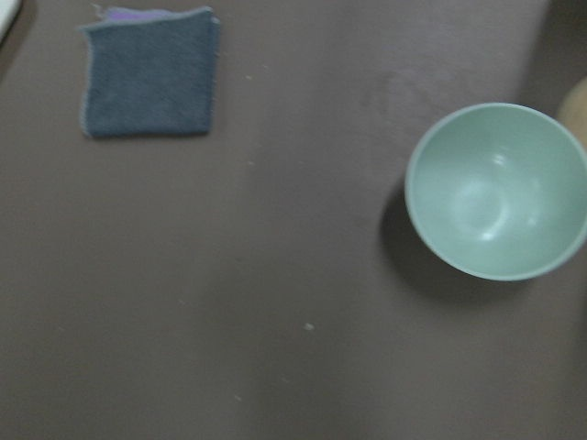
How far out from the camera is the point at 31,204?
40.2 cm

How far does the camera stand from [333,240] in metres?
0.371

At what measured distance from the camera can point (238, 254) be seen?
37.6 cm

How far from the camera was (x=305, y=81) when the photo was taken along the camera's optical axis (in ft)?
1.300

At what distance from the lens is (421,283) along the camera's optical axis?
0.359m

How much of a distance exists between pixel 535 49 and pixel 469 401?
1.022ft

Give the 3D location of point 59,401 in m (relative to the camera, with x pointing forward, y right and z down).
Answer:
(0.371, -0.207, 0.161)

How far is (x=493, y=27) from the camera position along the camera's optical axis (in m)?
0.388

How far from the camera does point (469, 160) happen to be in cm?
35.7

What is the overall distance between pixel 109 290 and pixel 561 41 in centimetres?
46.5

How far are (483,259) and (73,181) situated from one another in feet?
1.216

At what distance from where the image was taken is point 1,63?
42.9 cm

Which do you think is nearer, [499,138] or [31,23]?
[499,138]

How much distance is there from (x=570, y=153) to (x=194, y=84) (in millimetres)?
318

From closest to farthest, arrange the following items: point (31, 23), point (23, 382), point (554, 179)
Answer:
1. point (554, 179)
2. point (23, 382)
3. point (31, 23)

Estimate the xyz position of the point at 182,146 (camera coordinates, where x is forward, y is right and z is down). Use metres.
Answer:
(0.397, -0.105, -0.068)

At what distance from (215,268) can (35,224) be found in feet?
0.591

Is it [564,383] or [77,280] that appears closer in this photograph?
[564,383]

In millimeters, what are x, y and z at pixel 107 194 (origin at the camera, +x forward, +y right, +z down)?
(397, -175, -22)

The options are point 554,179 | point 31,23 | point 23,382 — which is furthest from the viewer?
point 31,23

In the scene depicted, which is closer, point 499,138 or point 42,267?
point 499,138

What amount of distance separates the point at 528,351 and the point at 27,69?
534 millimetres

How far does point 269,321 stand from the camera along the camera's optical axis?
1.199ft
